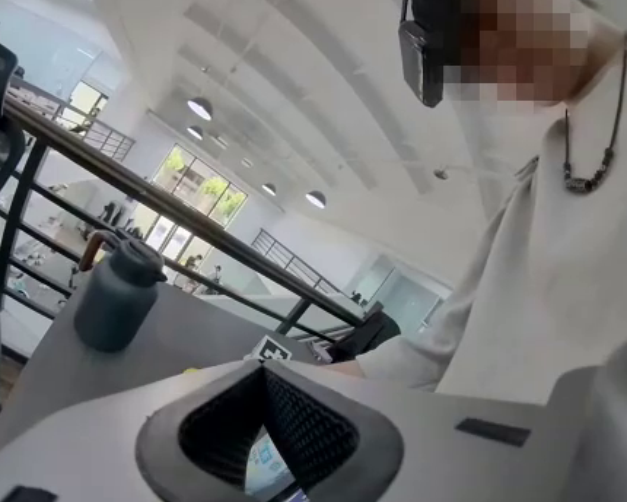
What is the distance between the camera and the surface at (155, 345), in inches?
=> Approx. 16 in
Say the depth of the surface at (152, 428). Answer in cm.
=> Approx. 4 cm
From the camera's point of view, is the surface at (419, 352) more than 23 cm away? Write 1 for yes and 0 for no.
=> 1
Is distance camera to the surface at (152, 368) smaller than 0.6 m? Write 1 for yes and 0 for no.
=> 1
